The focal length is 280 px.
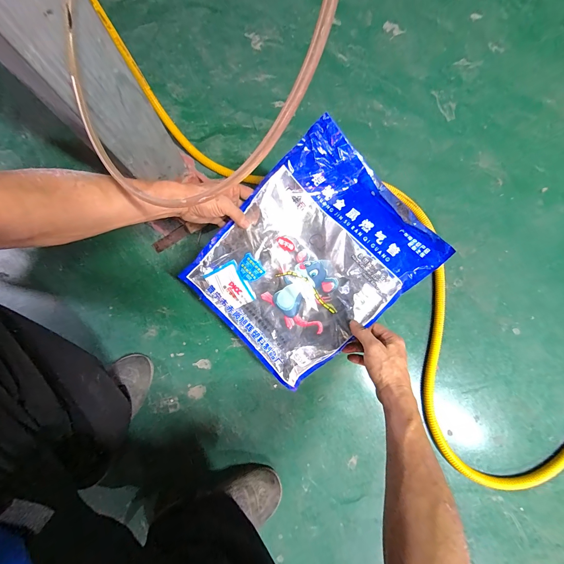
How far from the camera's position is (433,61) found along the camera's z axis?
0.724 metres

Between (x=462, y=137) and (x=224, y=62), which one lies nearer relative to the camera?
(x=462, y=137)

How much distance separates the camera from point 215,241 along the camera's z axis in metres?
0.480

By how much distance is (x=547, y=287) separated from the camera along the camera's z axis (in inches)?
22.99

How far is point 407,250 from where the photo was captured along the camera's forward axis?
418 millimetres

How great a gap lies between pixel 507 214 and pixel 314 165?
514mm

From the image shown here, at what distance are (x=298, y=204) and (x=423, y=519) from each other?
0.408 m

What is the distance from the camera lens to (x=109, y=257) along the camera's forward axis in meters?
0.627

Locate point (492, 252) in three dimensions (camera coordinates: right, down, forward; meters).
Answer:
(0.473, -0.065, 0.607)

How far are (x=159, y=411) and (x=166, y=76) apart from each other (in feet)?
2.664

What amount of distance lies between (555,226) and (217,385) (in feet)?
2.724

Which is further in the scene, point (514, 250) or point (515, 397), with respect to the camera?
point (514, 250)

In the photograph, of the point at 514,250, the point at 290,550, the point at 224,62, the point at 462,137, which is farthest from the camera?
the point at 224,62

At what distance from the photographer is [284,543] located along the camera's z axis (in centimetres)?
50.3

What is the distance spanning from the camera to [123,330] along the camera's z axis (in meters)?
0.604

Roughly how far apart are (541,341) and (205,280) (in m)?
0.698

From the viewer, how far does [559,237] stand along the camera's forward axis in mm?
607

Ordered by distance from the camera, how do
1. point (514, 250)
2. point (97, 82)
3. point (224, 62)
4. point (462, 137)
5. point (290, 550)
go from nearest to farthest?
point (97, 82)
point (290, 550)
point (514, 250)
point (462, 137)
point (224, 62)

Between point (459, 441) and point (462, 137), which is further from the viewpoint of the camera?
point (462, 137)

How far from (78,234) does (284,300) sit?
0.958 ft

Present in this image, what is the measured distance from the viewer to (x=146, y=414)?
0.563m

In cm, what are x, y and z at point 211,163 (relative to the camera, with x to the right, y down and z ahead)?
(-16.8, -27.9, 66.5)

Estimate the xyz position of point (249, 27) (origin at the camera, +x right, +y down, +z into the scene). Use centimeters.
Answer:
(-8.4, -67.4, 75.4)
